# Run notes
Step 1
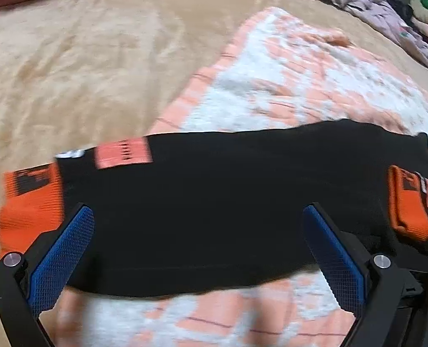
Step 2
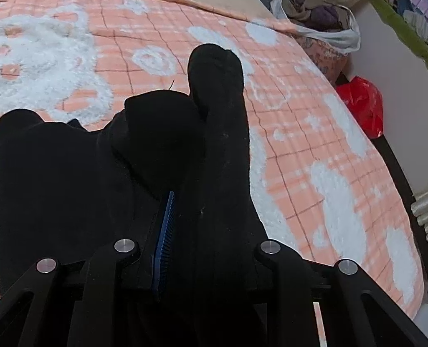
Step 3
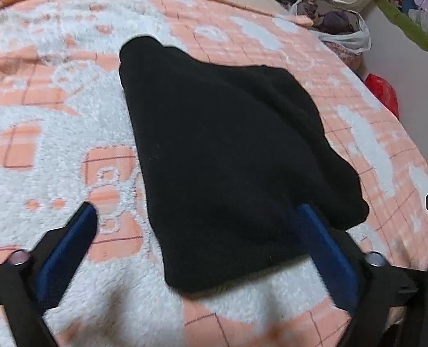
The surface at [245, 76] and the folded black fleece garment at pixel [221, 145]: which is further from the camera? The surface at [245, 76].
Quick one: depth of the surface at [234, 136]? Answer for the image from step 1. Roughly 0.235 meters.
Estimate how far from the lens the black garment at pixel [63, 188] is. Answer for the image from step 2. Roughly 0.152 meters.
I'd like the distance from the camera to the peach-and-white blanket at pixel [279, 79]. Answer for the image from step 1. Roughly 0.312 meters.
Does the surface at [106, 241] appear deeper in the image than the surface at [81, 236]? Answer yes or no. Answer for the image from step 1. Yes.
